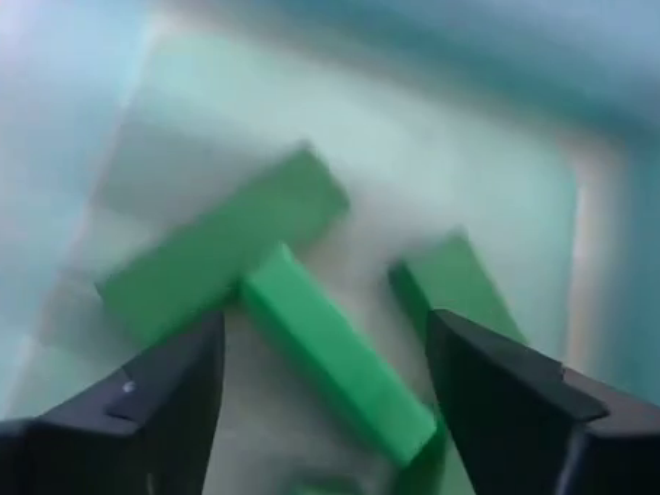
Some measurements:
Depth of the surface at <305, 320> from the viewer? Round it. 13cm
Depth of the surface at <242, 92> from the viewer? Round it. 17cm
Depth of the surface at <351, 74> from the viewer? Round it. 18cm
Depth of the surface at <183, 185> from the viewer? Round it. 16cm
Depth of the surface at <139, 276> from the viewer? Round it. 13cm
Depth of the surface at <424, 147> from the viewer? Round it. 18cm
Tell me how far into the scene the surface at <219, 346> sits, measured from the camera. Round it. 9cm
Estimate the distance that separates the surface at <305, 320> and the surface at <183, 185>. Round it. 7cm
